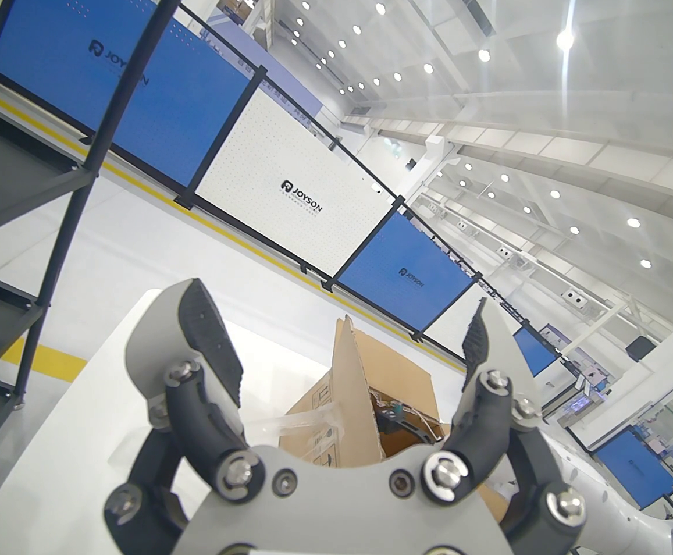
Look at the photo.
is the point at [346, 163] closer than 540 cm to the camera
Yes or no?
yes

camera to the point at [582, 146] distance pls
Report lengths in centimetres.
Close to 565.4 cm.

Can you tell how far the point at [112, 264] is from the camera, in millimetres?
Approximately 1365 mm.

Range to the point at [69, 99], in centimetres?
It's roughly 178.2 cm from the lens.

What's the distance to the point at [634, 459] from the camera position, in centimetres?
It's roughly 485.2 cm from the lens.

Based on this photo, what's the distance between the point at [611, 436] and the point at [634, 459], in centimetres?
65.2 cm

